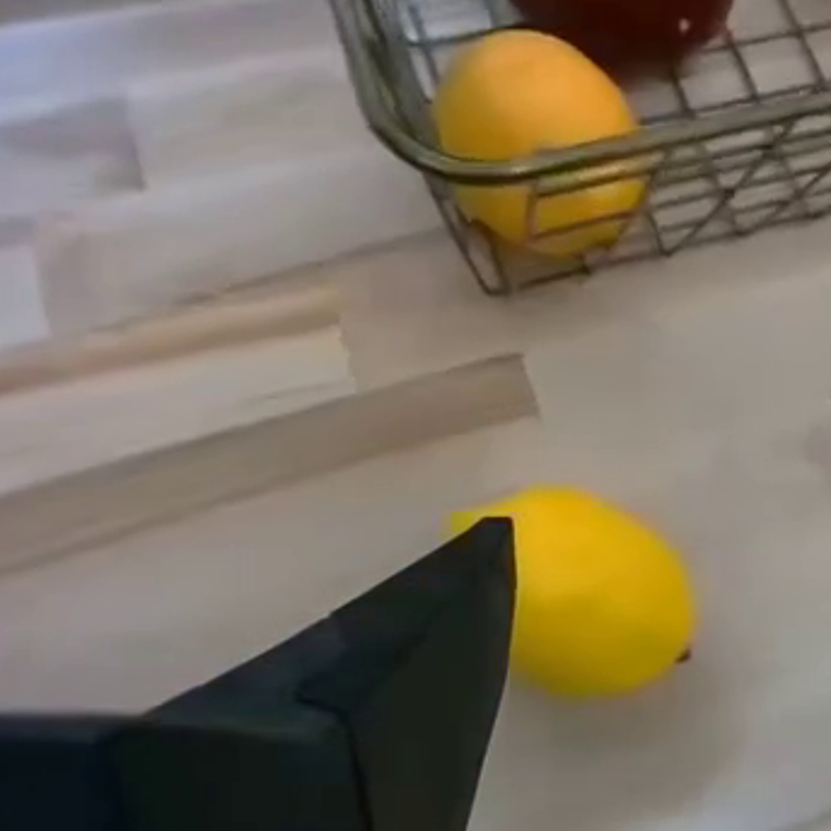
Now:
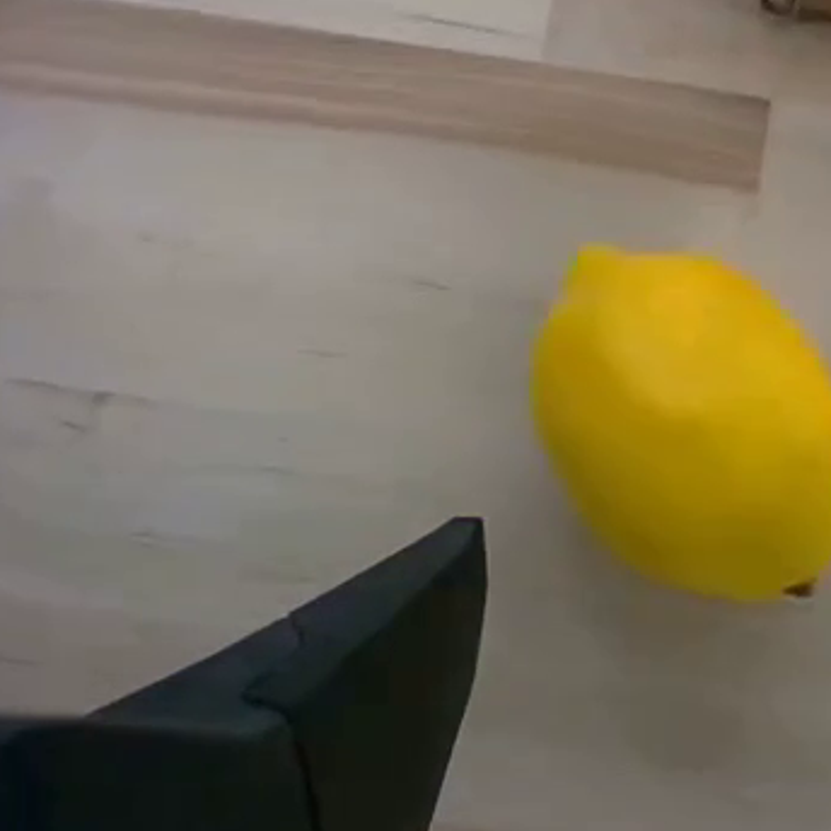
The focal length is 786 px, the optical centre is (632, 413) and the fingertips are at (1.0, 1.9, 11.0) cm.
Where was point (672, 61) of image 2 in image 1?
[444, 354]
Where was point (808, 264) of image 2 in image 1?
[591, 444]
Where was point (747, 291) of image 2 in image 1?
[564, 494]
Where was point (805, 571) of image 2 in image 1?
[682, 642]
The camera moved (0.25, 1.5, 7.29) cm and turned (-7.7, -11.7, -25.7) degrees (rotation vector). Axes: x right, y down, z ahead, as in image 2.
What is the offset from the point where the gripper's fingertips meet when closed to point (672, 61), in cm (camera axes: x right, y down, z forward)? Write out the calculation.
In image 1: (444, 354)
Lens distortion: small
With the camera's turn undone = (444, 354) rotated by (7.7, 11.7, 25.7) degrees = (668, 211)
Parallax in y = 211 - 61 = 150 px
Pixels from centre = 211 - 413 = -202 px
Depth = (focal length · move down - pixels from centre · move ahead) / parallax = (786 · 1.5 - (-202) · 7.29) / 150 = (1179 - (-1472.58)) / 150 = 2651.58 / 150 = 17.7 cm
Right of the camera = (x - centre x) · depth / focal length = (672 - 632) · 17.7 / 786 = 0.9 cm
Down from the camera = (y - centre y) · depth / focal length = (61 - 413) · 17.7 / 786 = -7.9 cm
Offset = (right, down, depth) - fingertips = (0.9, -7.9, 17.7) - (1.0, 1.9, 11.0) = (-0.1, -9.8, 6.7) cm
If I closed now, would that point be between the fingertips? no
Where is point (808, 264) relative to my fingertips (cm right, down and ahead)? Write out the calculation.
In image 1: (591, 444)
Lens distortion: small
With the camera's turn undone = (591, 444) rotated by (7.7, 11.7, 25.7) degrees = (762, 356)
Parallax in y = 356 - 264 = 92 px
Pixels from centre = 356 - 413 = -57 px
Depth = (focal length · move down - pixels from centre · move ahead) / parallax = (786 · 1.5 - (-57) · 7.29) / 92 = (1179 - (-415.53)) / 92 = 1594.53 / 92 = 17.3 cm
Right of the camera = (x - centre x) · depth / focal length = (808 - 632) · 17.3 / 786 = 3.9 cm
Down from the camera = (y - centre y) · depth / focal length = (264 - 413) · 17.3 / 786 = -3.3 cm
Offset = (right, down, depth) - fingertips = (3.9, -3.3, 17.3) - (1.0, 1.9, 11.0) = (2.9, -5.2, 6.3) cm
If I closed now, would that point be between the fingertips? no
